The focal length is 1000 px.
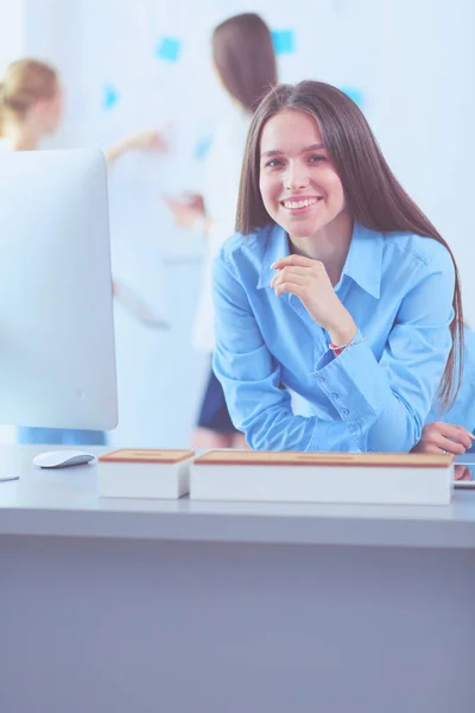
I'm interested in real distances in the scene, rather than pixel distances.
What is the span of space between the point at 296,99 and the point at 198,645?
3.48ft

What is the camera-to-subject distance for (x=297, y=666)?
1174mm

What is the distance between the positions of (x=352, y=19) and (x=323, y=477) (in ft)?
8.89

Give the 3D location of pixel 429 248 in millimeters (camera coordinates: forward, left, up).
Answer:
(1819, -350, 196)

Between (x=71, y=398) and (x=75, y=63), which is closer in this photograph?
(x=71, y=398)

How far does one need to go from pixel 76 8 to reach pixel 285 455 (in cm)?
297

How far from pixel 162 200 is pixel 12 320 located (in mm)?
2360

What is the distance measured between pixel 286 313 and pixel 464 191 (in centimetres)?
178

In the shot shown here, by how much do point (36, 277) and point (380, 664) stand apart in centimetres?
66

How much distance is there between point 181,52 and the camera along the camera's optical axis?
11.9ft

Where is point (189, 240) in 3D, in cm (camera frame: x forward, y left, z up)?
(365, 18, 42)

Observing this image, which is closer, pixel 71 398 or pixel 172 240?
pixel 71 398

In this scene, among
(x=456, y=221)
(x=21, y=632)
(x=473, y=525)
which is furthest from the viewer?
(x=456, y=221)

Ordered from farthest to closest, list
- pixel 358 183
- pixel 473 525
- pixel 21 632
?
pixel 358 183, pixel 21 632, pixel 473 525

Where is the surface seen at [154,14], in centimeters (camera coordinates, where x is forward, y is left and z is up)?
(367, 30, 126)

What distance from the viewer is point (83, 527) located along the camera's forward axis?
1.14 metres

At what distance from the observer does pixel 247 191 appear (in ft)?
6.31

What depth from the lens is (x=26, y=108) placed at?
353cm

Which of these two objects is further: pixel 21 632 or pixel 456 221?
pixel 456 221

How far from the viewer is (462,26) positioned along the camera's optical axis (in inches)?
136

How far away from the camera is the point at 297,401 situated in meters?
2.41

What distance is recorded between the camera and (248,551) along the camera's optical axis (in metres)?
1.19

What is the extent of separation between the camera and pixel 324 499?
3.83 feet
